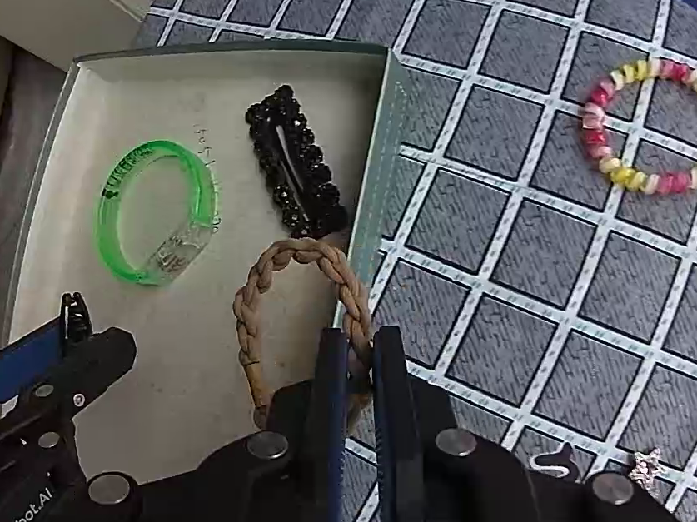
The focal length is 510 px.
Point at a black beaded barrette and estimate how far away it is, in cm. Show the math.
Pixel: (301, 186)
Endpoints: (264, 176), (322, 153)
Apparent size = sqrt((322 - 264)^2 + (176 - 153)^2) = 62 px
True size ≈ 3.0 cm
Distance from the camera = focal length * true size / apparent size = 510 * 3.0 / 62 = 24.7 cm
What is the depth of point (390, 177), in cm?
22.1
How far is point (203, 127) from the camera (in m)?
0.268
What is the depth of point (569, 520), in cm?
6.0
